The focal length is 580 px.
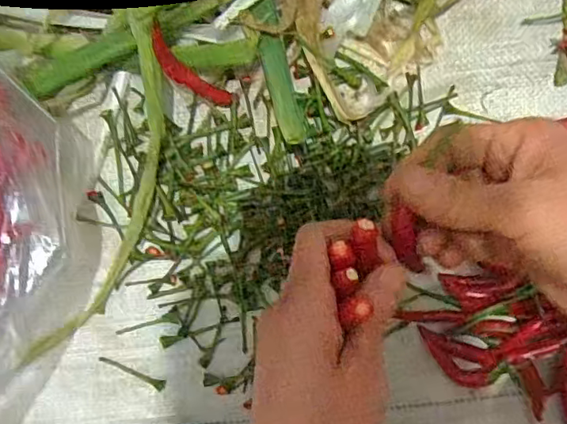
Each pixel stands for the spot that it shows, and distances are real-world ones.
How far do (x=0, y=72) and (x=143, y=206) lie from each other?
11.5 centimetres

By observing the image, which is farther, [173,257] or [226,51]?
[173,257]

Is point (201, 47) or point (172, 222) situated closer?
point (201, 47)

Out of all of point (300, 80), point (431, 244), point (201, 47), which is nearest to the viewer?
point (431, 244)

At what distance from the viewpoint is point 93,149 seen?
0.388 m

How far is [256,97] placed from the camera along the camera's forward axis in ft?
1.246

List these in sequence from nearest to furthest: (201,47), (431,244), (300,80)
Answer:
(431,244) < (201,47) < (300,80)

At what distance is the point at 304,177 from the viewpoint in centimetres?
37.7

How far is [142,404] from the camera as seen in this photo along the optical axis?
1.311 feet

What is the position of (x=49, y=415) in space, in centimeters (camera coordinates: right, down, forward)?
(-16.1, 14.1, 40.1)

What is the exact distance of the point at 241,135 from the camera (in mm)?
381

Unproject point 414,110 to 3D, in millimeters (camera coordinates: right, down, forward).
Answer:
(85, -66, 379)

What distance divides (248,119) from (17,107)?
138 mm

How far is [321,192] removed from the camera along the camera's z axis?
378 mm

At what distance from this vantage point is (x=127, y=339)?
0.397 meters

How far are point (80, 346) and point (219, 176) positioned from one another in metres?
0.151

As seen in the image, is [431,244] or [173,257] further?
[173,257]

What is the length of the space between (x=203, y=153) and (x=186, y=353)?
0.136 m

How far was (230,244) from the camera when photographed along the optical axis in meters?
0.387

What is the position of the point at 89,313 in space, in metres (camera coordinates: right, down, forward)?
(-0.131, 0.069, 0.395)

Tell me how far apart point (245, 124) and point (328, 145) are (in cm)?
5.6

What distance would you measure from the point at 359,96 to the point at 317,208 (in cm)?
7.7

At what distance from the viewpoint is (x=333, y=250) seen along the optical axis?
238mm
